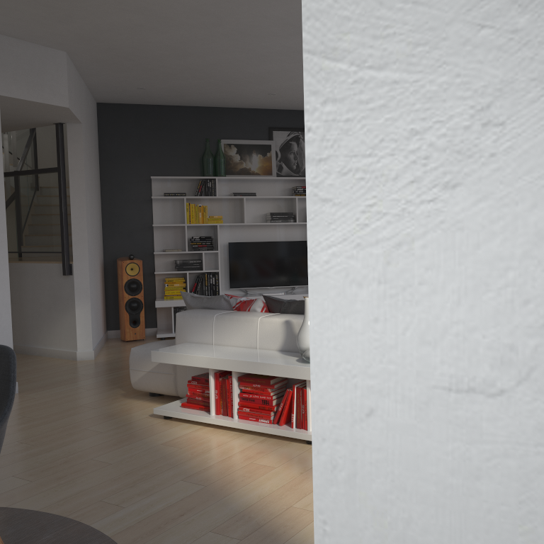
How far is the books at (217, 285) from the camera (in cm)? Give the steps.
Endpoints: (216, 272), (217, 295)
Physical size ≈ 29.8 cm
Apparent size = √((217 - 216)² + (295 - 272)²) = 23 px
Focal length ≈ 630 px
Distance = focal length × physical size / apparent size = 630 × 29.8 / 23 = 816.3 cm
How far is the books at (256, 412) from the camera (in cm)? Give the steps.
Endpoints: (237, 408), (274, 414)
Physical size ≈ 25.3 cm
Apparent size = √((274 - 237)² + (414 - 408)²) = 37 px
Distance = focal length × physical size / apparent size = 630 × 25.3 / 37 = 430.8 cm
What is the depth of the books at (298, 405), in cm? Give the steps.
Endpoints: (301, 381), (302, 429)
Physical size ≈ 31.3 cm
Apparent size = √((302 - 301)² + (429 - 381)²) = 48 px
Distance = focal length × physical size / apparent size = 630 × 31.3 / 48 = 410.8 cm
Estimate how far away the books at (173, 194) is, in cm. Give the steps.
Endpoints: (163, 194), (186, 194)
Physical size ≈ 29.3 cm
Apparent size = 186 - 163 = 23 px
Distance = focal length × physical size / apparent size = 630 × 29.3 / 23 = 802.6 cm
